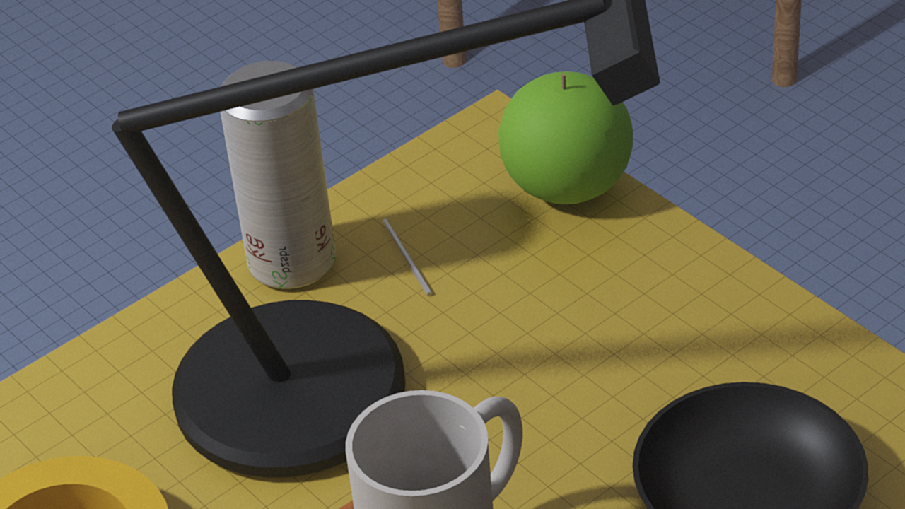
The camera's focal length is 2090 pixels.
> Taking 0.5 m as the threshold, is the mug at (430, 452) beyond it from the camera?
yes
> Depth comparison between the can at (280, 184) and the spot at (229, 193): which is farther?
the spot at (229, 193)
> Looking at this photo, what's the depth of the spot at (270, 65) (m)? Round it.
around 1.17 m
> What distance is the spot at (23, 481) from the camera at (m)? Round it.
around 1.10 m
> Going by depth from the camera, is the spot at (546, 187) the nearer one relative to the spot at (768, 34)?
yes
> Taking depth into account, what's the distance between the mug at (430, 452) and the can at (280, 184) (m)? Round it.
around 0.20 m
